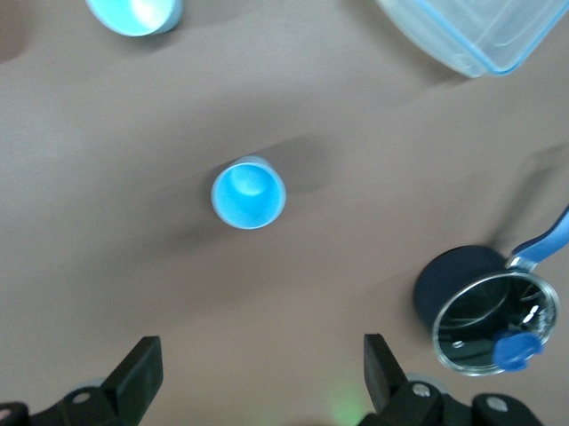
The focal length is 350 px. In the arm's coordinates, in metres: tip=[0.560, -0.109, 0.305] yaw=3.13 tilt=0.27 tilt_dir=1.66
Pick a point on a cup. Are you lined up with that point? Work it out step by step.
Cup: at (247, 191)
Spot straight below the gripper: (268, 173)
Offset right in the picture ≈ -0.028 m
Offset up in the picture ≈ -0.024 m
Picture right, in the arm's axes = (cos(yaw), sin(yaw)) = (cos(3.13), sin(3.13)) = (-1.000, 0.012)
Picture up, in the arm's axes = (-sin(yaw), cos(yaw)) = (-0.012, -1.000)
Move = offset right * picture right + offset up * picture up = -0.028 * (-1.000, 0.012) + (-0.024) * (-0.012, -1.000) = (0.028, 0.024) m
Target = tip + move = (0.560, -0.109) + (0.028, 0.024) = (0.588, -0.085) m
Length of the move = sqrt(0.028^2 + 0.024^2) = 0.037 m
Lined up (within 0.02 m)? 0.037 >= 0.02, so no
